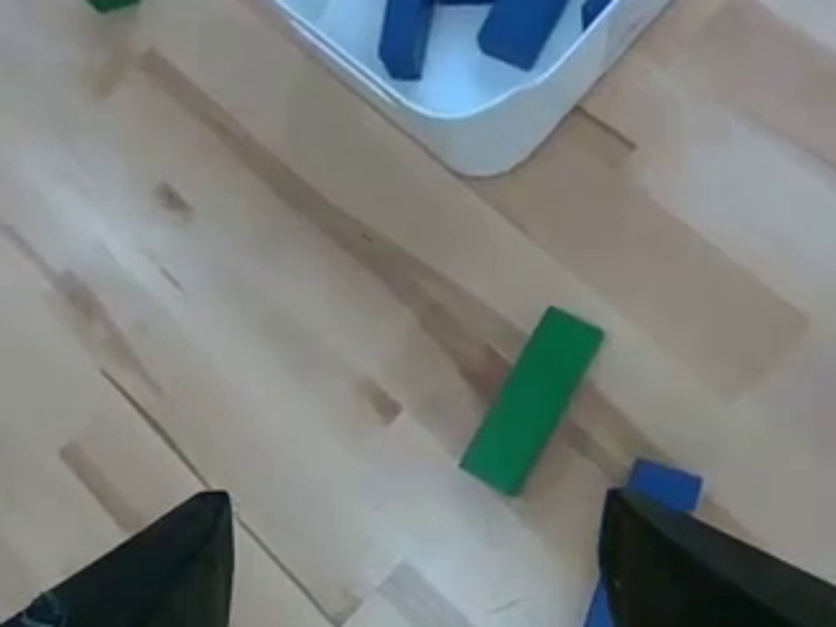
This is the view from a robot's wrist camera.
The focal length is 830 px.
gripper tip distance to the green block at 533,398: 0.224 metres.
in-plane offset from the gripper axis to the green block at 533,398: 0.058 metres right and 0.061 metres down.
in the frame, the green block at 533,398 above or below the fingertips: Above.
